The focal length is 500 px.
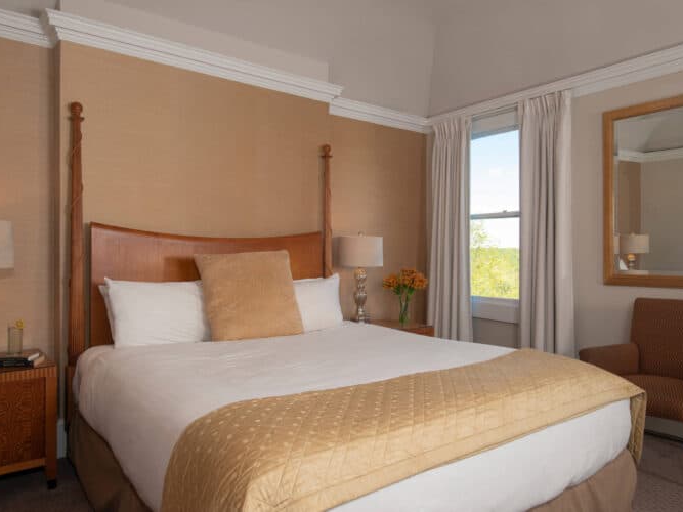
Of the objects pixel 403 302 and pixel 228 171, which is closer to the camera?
pixel 228 171

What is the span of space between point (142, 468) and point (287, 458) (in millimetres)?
731

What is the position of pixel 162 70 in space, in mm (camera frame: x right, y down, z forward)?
(-1201, -1246, 3360)

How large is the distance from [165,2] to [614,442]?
362 centimetres

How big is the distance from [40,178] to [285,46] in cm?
203

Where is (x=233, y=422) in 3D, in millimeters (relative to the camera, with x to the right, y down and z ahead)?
(-305, 472, 1424)

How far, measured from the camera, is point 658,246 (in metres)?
3.49

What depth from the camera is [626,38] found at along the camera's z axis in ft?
11.7

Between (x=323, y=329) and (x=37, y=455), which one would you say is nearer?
(x=37, y=455)

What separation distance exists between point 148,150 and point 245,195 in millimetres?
752

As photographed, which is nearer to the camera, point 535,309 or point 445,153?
point 535,309

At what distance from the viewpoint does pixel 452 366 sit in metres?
2.22

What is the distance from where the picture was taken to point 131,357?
235cm

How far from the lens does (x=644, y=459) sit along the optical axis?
306 cm

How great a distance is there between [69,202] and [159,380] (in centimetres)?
167

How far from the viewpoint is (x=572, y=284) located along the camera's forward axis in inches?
153

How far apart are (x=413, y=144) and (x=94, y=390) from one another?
3757 mm

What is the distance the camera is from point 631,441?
2.26 m

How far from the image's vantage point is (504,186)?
4568 mm

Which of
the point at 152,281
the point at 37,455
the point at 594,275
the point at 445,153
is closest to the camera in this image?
the point at 37,455

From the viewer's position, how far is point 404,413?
1516 millimetres

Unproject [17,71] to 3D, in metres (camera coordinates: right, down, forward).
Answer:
(-1.94, -1.11, 3.00)

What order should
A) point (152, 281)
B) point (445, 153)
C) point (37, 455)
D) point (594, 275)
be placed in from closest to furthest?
point (37, 455), point (152, 281), point (594, 275), point (445, 153)
